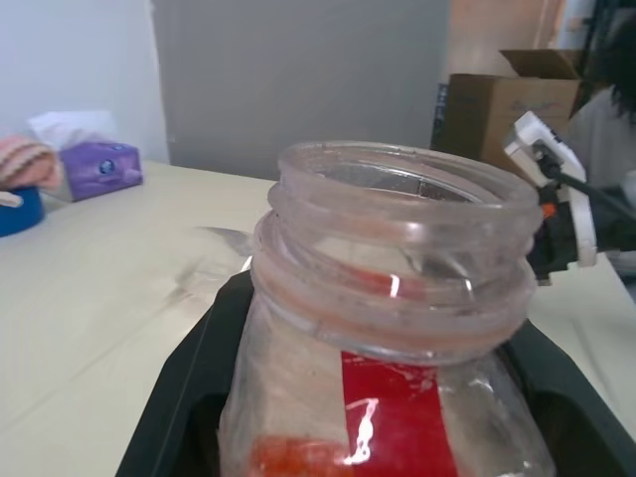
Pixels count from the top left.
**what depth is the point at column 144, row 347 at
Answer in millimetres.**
287 mm

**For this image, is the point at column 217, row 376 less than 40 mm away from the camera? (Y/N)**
N

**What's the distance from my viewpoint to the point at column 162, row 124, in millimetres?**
789 mm

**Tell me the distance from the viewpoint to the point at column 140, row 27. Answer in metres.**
0.70 m

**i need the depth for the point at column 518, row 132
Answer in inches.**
10 in

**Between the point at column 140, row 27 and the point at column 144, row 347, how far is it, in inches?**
26 in

